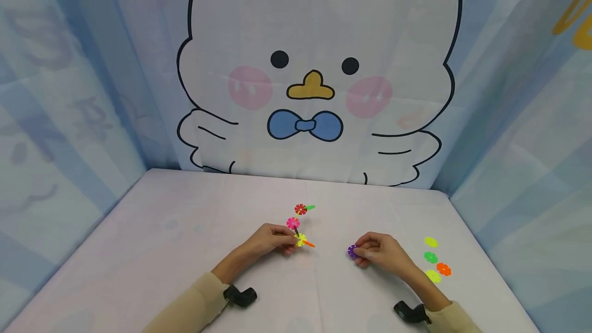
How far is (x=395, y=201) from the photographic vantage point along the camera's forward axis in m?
0.709

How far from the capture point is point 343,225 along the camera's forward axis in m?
0.617

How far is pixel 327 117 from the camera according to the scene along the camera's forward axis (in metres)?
0.632

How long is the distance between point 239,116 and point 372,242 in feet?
1.635

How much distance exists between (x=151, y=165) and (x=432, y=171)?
0.940 meters

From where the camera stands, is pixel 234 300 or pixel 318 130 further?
pixel 318 130

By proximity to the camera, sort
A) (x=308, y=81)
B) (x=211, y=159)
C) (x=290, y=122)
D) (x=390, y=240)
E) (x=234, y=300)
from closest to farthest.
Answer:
(x=234, y=300) → (x=390, y=240) → (x=308, y=81) → (x=290, y=122) → (x=211, y=159)

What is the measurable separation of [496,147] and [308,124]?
47.6cm

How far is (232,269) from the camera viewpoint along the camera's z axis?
450 millimetres

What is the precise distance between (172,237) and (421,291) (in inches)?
21.72

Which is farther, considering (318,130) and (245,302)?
(318,130)

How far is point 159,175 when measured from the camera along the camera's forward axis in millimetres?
697

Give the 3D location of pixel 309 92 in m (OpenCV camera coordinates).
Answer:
(0.040, -0.217, 0.581)

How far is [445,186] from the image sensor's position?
760 mm

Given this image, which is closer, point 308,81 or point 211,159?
point 308,81

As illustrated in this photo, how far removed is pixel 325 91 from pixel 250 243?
0.449m

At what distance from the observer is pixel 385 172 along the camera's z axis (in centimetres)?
73.4

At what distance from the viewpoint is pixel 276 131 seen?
64.9 centimetres

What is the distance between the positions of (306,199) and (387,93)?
1.286 feet

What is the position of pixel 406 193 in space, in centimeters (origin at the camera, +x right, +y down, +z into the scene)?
(37.6, 9.1, 74.7)

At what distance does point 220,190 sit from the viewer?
683mm

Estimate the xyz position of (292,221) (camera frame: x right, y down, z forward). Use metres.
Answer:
(-0.005, 0.144, 0.554)

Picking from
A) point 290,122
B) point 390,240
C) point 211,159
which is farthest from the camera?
point 211,159
